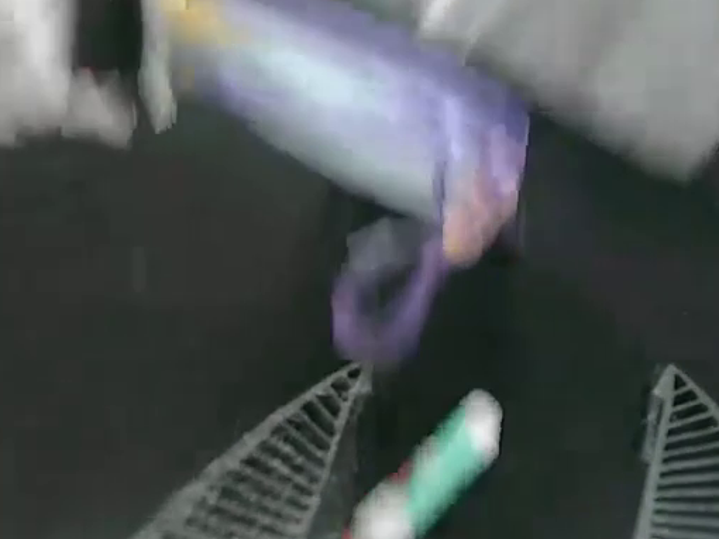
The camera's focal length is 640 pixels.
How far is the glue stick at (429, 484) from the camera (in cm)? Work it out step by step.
Real size ≈ 2.7 cm
Endpoints: (406, 463), (451, 504)
Apparent size = √((451 - 406)² + (504 - 463)²) = 61 px
Depth = focal length · real size / apparent size = 640 · 2.7 / 61 = 28.3 cm
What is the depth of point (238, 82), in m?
0.22
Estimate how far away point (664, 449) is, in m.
0.10
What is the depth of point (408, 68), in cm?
21.4
